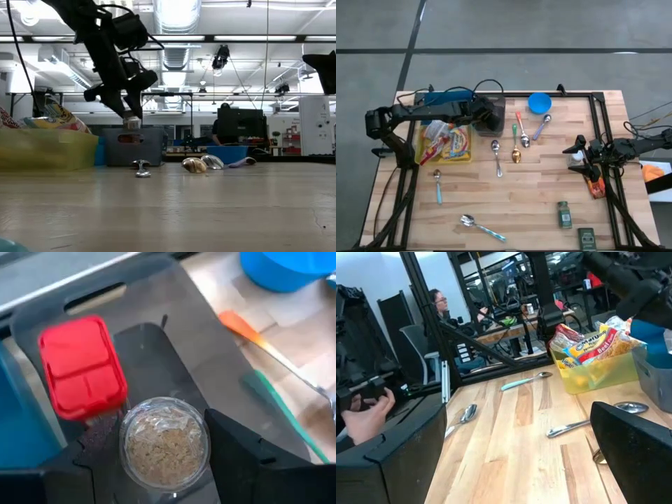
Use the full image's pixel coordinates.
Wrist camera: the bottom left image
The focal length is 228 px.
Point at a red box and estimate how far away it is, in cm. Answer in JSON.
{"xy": [82, 376], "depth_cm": 14.1}
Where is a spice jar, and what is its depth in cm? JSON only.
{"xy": [165, 442], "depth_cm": 8.6}
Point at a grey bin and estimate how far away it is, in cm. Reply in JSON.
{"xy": [193, 329], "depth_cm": 25.4}
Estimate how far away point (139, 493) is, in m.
0.198
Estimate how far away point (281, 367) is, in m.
0.245
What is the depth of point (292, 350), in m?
0.252
